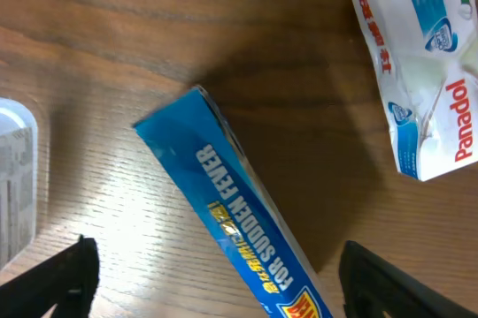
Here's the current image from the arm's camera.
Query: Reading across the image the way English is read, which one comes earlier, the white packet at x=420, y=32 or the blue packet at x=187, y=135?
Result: the blue packet
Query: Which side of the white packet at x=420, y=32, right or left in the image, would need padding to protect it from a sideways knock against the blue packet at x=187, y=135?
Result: left
